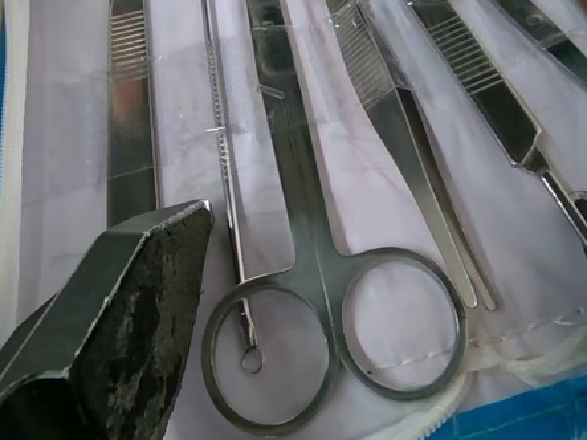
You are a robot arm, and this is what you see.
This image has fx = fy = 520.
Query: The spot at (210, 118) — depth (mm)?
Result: 115 mm
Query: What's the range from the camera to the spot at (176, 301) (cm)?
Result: 8.6 cm
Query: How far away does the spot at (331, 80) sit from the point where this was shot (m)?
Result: 0.115 m
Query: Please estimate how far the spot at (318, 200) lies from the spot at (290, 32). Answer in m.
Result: 0.046 m
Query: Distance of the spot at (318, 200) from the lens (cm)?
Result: 10.3 cm
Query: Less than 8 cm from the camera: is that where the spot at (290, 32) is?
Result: no
